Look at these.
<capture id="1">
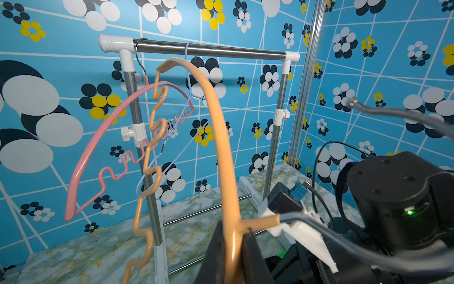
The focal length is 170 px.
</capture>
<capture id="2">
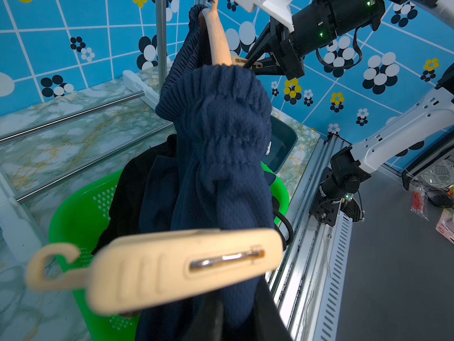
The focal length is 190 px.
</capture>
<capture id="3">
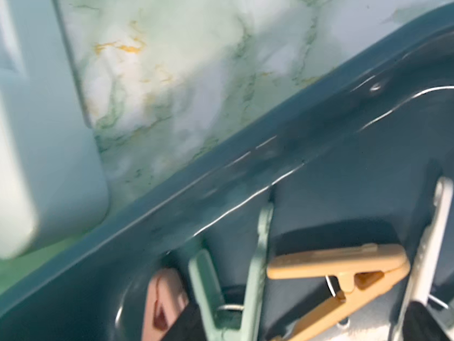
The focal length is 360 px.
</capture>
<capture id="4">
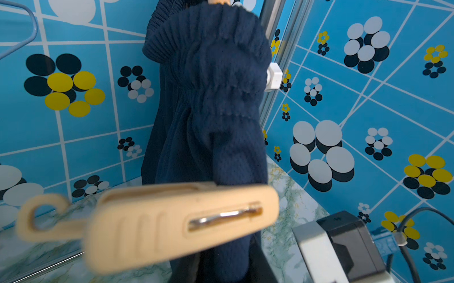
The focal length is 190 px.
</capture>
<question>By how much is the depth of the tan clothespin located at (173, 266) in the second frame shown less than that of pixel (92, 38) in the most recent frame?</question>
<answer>0.233 m</answer>
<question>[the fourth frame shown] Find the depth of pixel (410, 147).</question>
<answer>about 0.471 m</answer>
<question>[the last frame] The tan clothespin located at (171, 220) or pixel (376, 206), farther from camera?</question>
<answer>pixel (376, 206)</answer>
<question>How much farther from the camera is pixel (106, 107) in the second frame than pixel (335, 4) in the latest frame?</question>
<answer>0.094 m</answer>
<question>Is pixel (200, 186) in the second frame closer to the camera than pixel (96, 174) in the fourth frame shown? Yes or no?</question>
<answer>yes</answer>
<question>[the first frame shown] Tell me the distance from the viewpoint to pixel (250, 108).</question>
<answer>about 0.781 m</answer>
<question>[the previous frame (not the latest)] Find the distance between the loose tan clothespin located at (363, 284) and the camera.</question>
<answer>about 0.147 m</answer>
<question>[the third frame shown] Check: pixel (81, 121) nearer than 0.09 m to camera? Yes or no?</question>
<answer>no</answer>
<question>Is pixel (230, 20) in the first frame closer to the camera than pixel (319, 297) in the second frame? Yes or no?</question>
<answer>no</answer>
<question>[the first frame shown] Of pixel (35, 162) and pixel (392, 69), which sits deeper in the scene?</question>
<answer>pixel (392, 69)</answer>
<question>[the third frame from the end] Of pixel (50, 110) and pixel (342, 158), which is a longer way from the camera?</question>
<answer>pixel (50, 110)</answer>
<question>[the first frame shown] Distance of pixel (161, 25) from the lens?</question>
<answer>about 0.497 m</answer>
